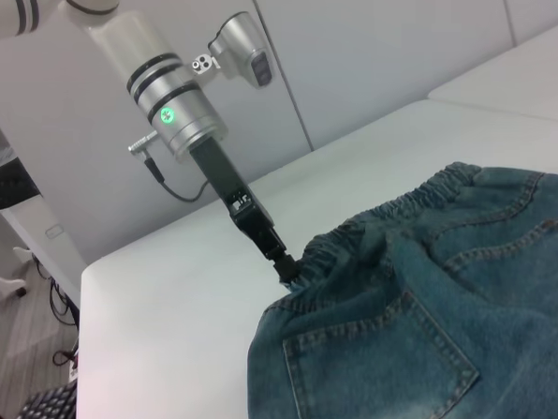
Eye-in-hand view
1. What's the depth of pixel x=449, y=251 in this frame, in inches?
19.7in
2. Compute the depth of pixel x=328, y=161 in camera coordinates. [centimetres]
84.4cm
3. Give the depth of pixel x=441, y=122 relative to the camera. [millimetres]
800mm
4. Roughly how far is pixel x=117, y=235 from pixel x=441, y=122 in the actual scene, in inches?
19.9in
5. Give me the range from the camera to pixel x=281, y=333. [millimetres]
480mm
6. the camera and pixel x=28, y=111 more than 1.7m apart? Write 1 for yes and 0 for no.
0
